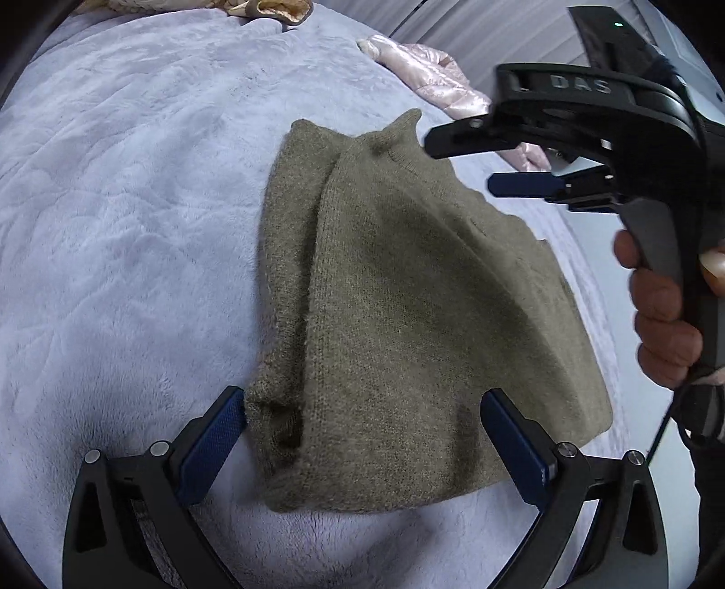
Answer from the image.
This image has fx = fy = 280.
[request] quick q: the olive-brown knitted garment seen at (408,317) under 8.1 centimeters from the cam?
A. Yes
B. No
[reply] B
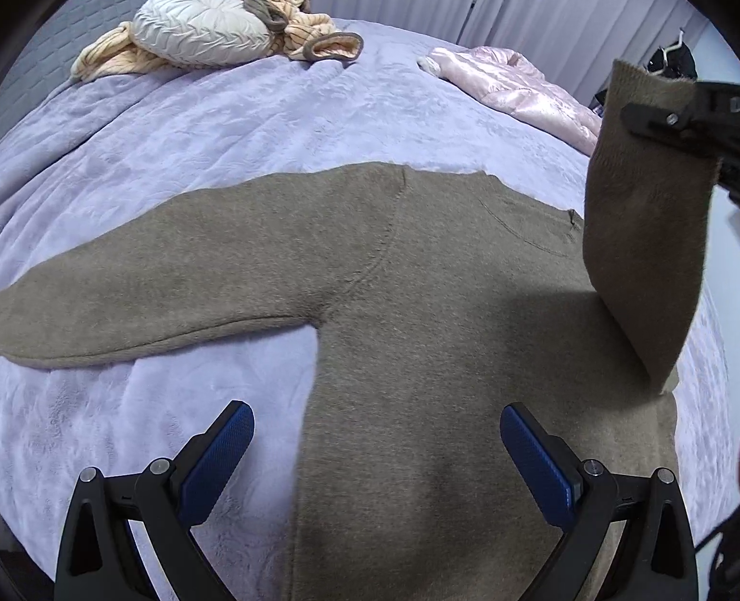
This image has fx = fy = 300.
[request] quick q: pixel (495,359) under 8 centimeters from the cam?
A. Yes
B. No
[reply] B
